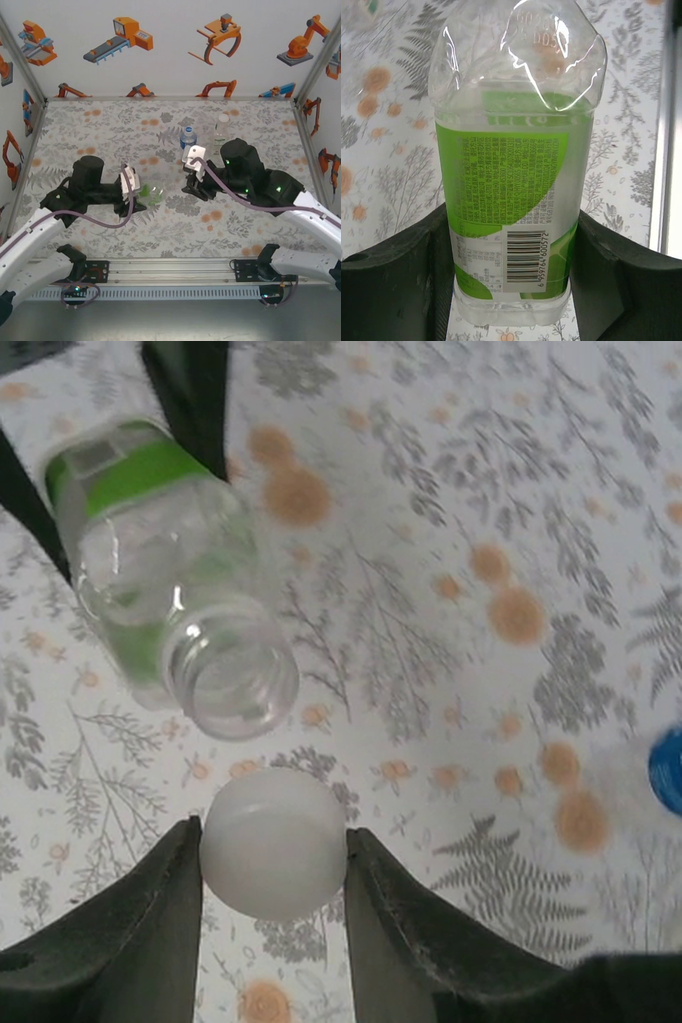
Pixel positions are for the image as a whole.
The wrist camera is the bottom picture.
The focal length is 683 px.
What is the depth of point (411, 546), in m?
0.47
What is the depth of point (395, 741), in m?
0.44
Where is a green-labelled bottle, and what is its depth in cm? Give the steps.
Pixel: (160, 575)
Edges: (85, 610), (258, 558)
Size in pixels = √((258 − 85)² + (610 − 558)²) = 181 px
True size ≈ 5.0 cm
Depth = focal length × true size ÷ size in pixels = 683 × 5.0 ÷ 181 = 18.9 cm
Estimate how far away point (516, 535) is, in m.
0.49
